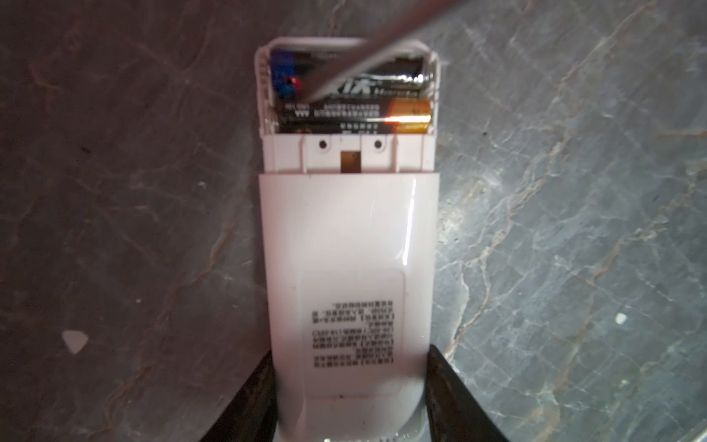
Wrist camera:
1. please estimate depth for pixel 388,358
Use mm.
81 millimeters
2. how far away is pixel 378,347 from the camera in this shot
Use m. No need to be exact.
0.08 meters
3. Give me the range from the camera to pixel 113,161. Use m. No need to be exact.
0.08 meters
